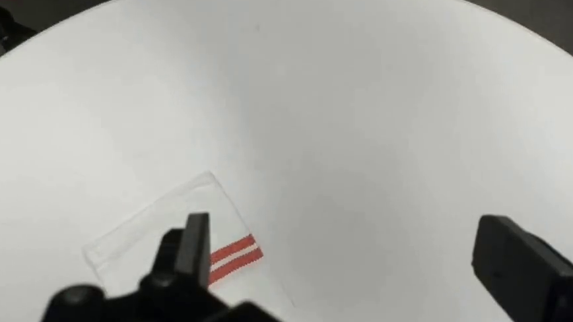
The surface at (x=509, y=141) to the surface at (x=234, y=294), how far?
Looks like 28.2 centimeters.
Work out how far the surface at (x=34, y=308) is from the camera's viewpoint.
Close to 43.2 centimeters.
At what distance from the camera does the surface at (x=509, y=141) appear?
The camera is 44.3 centimeters from the surface at (x=509, y=141).
